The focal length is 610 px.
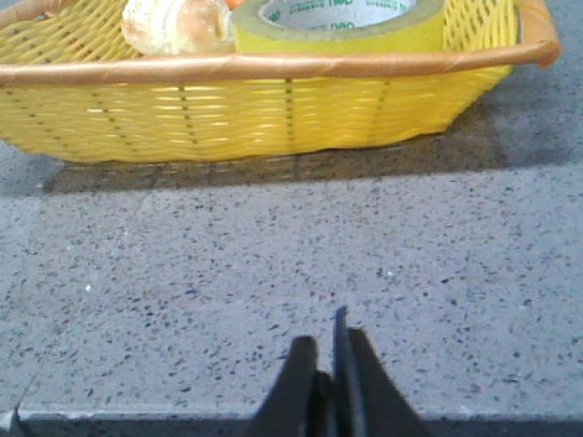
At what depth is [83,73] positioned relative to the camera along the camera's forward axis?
0.27 metres

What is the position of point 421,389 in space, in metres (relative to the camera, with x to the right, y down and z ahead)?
(0.038, 0.050, 0.179)

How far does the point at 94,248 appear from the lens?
0.866 ft

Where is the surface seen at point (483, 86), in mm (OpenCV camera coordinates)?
(88, -61, 277)

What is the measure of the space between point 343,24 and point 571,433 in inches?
10.50

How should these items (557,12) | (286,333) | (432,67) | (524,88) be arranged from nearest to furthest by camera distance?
1. (286,333)
2. (432,67)
3. (524,88)
4. (557,12)

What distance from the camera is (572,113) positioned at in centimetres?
30.7

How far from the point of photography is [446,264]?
0.22m

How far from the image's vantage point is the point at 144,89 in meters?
0.27

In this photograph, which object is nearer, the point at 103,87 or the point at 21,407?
the point at 21,407

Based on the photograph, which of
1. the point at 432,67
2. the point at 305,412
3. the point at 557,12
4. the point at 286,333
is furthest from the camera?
the point at 557,12

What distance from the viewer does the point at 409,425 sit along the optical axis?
0.08 meters

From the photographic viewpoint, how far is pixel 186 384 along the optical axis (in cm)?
19.3

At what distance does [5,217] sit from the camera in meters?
0.30

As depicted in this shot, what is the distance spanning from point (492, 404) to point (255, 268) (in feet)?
0.34

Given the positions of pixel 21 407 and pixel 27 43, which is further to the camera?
pixel 27 43

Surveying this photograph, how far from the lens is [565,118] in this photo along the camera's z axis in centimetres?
30.3

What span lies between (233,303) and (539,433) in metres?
0.11

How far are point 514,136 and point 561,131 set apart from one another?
0.02 m

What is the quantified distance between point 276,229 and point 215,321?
0.184ft

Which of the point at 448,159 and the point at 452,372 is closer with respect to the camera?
the point at 452,372

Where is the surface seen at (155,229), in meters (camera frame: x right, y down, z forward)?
(-0.059, 0.005, 0.270)

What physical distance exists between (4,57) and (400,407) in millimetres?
327
